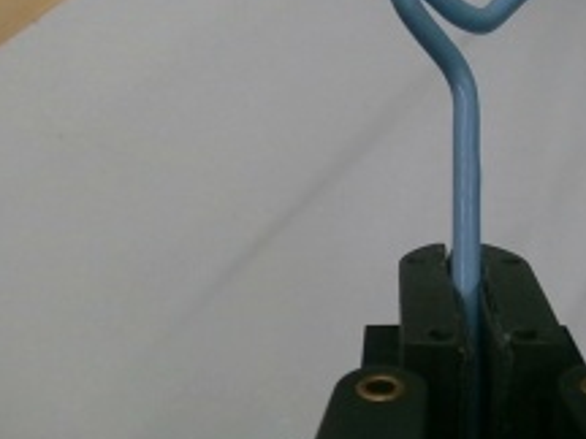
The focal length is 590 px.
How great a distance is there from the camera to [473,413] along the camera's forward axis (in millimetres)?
81

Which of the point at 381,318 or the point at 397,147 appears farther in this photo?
the point at 397,147

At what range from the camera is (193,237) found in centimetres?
29.3

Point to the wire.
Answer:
[462,150]

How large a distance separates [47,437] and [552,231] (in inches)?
9.02

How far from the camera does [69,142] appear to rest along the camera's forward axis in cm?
34.9

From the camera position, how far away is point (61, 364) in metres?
0.27

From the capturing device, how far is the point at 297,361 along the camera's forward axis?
0.24 metres

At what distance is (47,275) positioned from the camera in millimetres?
301

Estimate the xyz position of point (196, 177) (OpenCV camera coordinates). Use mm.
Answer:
(-47, -21, 314)

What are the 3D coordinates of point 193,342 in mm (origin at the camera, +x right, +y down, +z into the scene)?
(-41, 53, 262)

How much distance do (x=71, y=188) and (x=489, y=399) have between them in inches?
11.36

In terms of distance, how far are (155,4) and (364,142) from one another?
0.18 m

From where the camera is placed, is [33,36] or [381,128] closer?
[381,128]

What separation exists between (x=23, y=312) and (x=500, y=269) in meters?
0.26

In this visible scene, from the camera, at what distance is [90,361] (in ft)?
0.88

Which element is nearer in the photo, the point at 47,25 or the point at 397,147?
the point at 397,147

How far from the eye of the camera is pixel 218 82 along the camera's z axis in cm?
34.9
